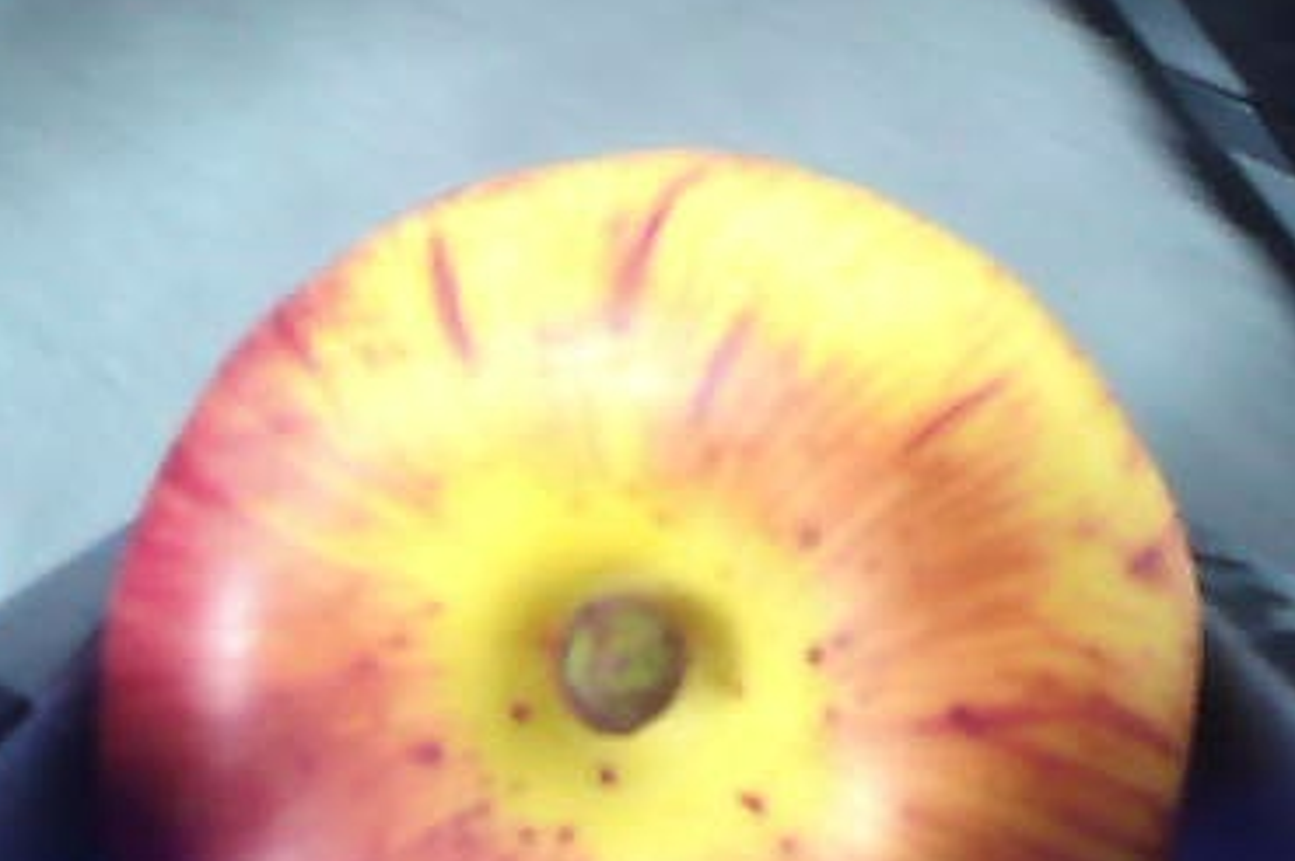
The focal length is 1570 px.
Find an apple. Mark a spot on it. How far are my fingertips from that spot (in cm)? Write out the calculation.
Where the fingertips would meet: pixel (656, 509), depth ≈ 13.4 cm
Apple: pixel (666, 540), depth ≈ 10.6 cm
Forward = object depth - fingertip depth = 10.6 - 13.4 = -2.8 cm
Right of the fingertips ≈ 0.1 cm
Down from the fingertips ≈ -0.3 cm
Distance = √(forward² + right² + down²) = √((-2.8)² + 0.1² + (-0.3)²) = 2.8 cm
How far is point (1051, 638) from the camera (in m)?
0.10
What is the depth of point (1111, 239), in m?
0.33
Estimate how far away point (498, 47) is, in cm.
35.0
